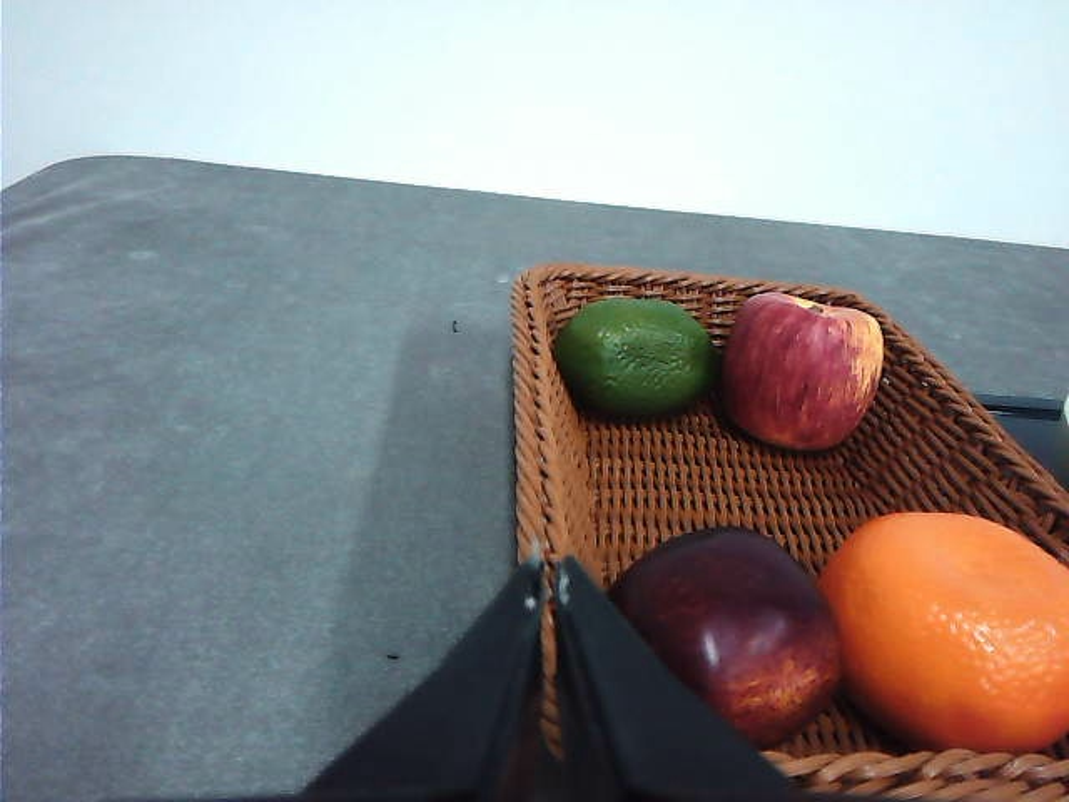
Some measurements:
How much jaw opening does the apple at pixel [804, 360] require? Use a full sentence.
The real-world width of the apple at pixel [804, 360] is close to 0.07 meters.
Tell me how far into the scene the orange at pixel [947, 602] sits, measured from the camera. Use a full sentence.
The distance from the camera to the orange at pixel [947, 602] is 0.21 meters.
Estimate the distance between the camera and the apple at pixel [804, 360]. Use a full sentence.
The estimated depth of the apple at pixel [804, 360] from the camera is 0.33 meters.
